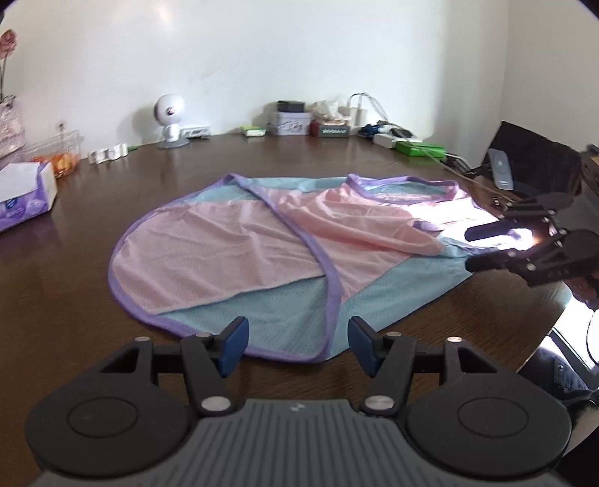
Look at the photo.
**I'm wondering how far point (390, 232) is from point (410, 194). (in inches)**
About 5.8 in apart.

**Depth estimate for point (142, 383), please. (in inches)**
That's 2.4 in.

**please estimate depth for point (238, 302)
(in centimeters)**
Approximately 20.7 cm.

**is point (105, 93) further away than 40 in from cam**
no

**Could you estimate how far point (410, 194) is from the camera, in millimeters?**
Close to 405 mm.

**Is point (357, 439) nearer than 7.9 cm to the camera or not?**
yes

